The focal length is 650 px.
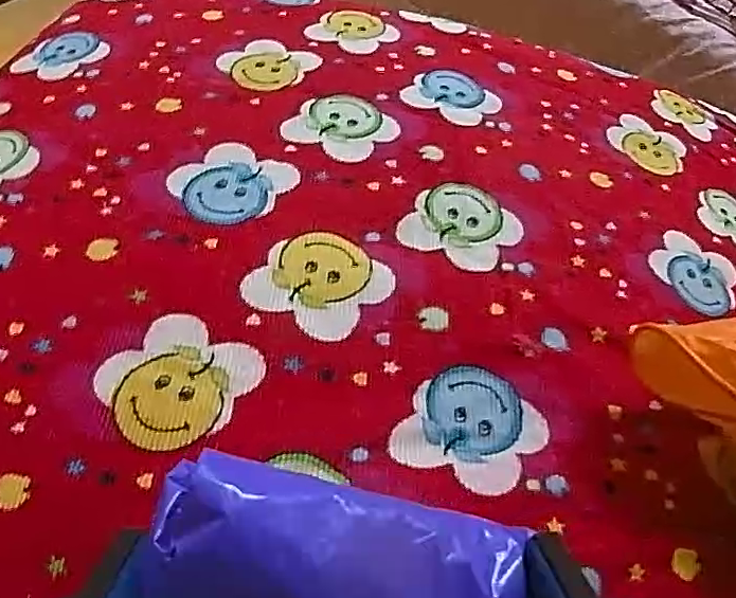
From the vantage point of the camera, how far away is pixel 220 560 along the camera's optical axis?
93 mm

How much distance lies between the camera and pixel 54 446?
0.134 meters

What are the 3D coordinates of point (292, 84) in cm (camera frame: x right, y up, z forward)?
(-2.8, 8.3, 24.0)

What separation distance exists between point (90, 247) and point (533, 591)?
145mm

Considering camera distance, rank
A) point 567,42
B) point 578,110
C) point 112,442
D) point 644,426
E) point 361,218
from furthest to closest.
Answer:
1. point 567,42
2. point 578,110
3. point 361,218
4. point 644,426
5. point 112,442

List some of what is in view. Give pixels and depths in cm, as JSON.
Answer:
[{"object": "purple wrapper", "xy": [343, 594], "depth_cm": 9.4}, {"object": "red cloth", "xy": [163, 266], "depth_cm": 17.3}]

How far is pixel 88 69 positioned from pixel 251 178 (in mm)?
96

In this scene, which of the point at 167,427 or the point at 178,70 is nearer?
the point at 167,427

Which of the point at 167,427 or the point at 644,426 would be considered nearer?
the point at 167,427

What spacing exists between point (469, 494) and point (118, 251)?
0.115 m

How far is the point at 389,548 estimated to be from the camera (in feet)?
0.324

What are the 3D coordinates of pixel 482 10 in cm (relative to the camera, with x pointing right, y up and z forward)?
(17.7, 44.9, 92.7)

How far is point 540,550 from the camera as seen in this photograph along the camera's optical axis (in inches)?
4.07

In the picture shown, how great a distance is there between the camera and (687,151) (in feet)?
0.863

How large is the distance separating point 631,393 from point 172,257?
13.4cm

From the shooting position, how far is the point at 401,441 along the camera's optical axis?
0.494ft

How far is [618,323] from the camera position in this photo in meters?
0.188

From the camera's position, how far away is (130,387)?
14.7cm
